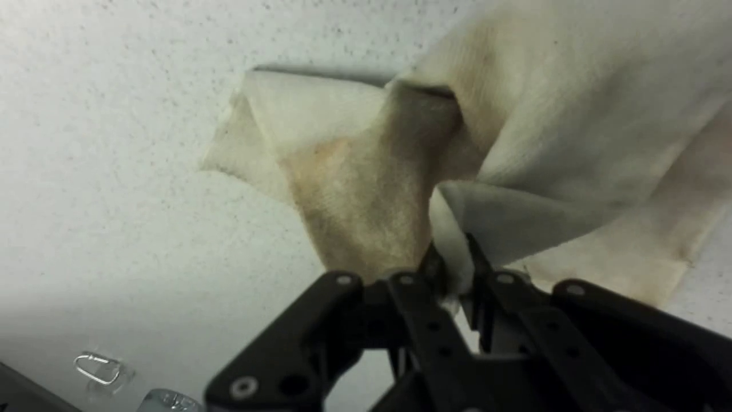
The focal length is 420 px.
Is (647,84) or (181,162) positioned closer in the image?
(647,84)

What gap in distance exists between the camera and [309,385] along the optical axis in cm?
8.8

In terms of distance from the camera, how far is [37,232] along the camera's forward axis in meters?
0.335

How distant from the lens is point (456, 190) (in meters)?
0.161

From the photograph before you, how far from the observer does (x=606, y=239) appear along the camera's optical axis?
0.759ft

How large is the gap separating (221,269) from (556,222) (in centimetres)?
24.5

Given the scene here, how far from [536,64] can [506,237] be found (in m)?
0.069

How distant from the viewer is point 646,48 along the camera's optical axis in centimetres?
16.1

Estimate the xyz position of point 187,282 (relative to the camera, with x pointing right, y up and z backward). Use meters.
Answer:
(-0.148, -0.063, -0.346)

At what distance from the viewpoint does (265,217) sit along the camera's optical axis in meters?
0.275

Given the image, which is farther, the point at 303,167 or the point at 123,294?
the point at 123,294

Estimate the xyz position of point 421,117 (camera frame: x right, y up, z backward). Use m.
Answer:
(0.024, 0.040, -0.190)

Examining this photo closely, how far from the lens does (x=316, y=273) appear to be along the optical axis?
0.305 metres

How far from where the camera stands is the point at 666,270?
0.239 meters

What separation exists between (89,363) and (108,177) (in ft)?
1.151

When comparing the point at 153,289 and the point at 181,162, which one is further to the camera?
the point at 153,289

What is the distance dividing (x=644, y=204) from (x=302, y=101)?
17.9cm
